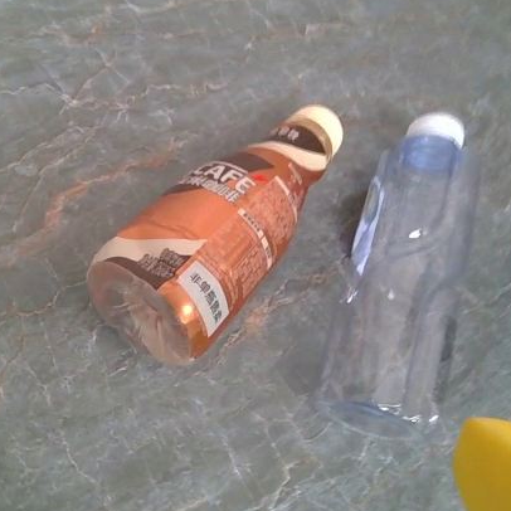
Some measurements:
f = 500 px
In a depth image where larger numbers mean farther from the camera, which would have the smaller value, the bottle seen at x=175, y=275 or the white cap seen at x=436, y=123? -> the bottle
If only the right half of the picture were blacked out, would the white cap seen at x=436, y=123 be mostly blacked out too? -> yes
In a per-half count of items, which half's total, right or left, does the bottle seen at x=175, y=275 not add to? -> right
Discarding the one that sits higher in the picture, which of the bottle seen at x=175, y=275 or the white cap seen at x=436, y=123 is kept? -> the bottle
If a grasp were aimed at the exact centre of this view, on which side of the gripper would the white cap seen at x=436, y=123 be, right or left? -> right
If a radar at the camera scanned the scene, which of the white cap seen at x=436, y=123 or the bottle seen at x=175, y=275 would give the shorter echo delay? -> the bottle
